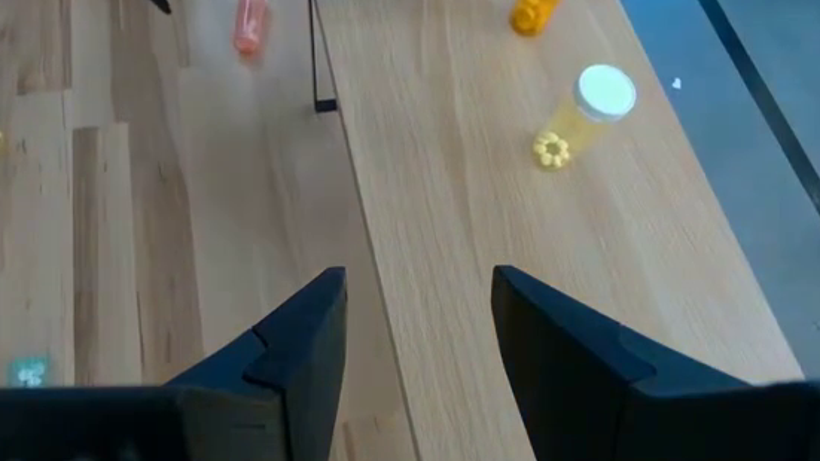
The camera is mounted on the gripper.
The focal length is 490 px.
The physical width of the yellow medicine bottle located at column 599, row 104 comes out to 23 mm.
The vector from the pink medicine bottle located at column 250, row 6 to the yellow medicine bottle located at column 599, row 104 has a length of 352 mm.
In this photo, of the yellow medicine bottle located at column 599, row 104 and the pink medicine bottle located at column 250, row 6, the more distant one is the pink medicine bottle.
